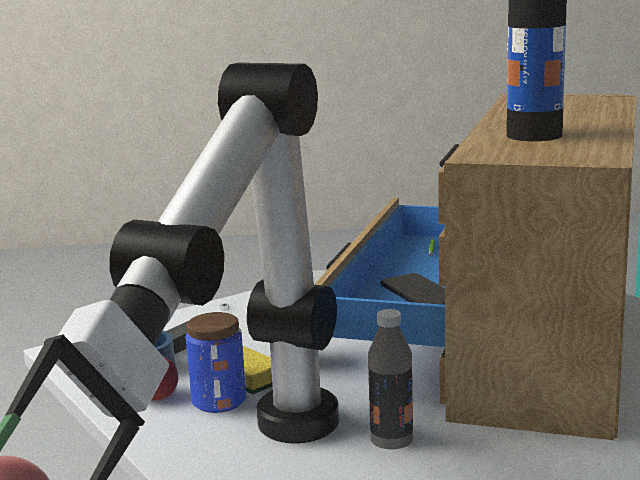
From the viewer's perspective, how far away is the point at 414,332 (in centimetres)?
132.0

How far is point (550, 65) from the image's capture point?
128.3 cm

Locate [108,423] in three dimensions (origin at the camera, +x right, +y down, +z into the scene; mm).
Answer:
(-296, 257, 1359)

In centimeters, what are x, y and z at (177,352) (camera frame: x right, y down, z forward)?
(-23.2, 18.3, 158.0)

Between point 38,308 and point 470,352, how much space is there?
2.757 meters

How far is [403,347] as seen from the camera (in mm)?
1228

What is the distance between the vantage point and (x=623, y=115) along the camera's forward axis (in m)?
1.460

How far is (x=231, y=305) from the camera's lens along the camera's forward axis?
1.775 metres

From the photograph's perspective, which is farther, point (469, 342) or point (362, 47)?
point (362, 47)

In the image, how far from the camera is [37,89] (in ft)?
13.992

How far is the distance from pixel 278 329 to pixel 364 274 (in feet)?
1.081

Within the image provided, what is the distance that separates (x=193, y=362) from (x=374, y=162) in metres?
3.177

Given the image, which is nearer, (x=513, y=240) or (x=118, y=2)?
(x=513, y=240)

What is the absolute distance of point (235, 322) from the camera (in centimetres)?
136.1

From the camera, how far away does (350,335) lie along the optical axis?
4.434 feet

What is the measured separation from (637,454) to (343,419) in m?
0.386

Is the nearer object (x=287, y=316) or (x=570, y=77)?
(x=287, y=316)

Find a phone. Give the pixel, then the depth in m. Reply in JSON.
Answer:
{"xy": [415, 289], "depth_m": 1.497}

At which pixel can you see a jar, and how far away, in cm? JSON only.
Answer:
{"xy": [215, 362], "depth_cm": 134.6}
